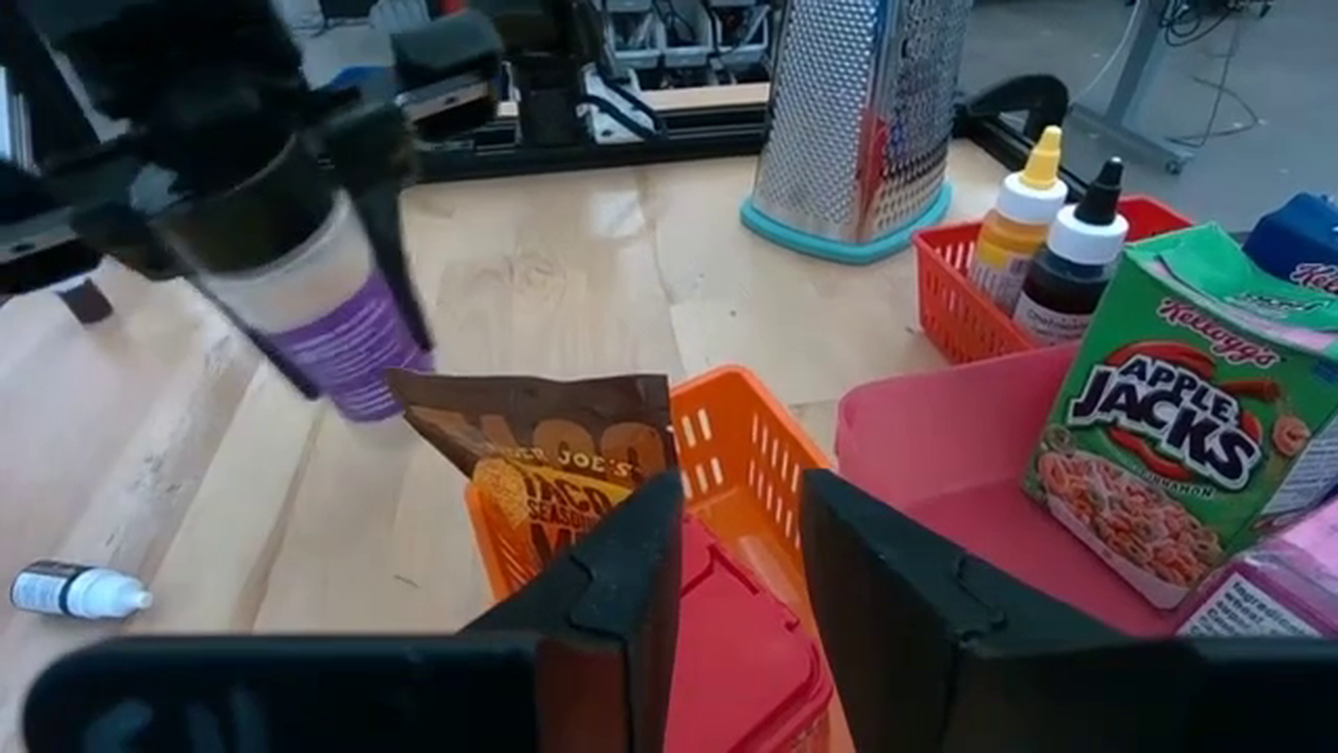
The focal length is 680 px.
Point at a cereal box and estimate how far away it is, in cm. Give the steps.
Location: (1171, 427)
Opposite edges: (1128, 581), (1274, 277)
Size in pixels = √((1274 − 1128)² + (581 − 277)²) = 337 px
Actual size ≈ 11.7 cm
Depth = focal length × actual size / size in pixels = 680 × 11.7 / 337 = 23.6 cm
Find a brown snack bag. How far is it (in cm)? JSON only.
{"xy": [532, 471], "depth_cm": 19.0}
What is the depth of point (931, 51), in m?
0.40
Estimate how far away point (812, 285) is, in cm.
42.7
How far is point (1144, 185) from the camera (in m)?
2.35
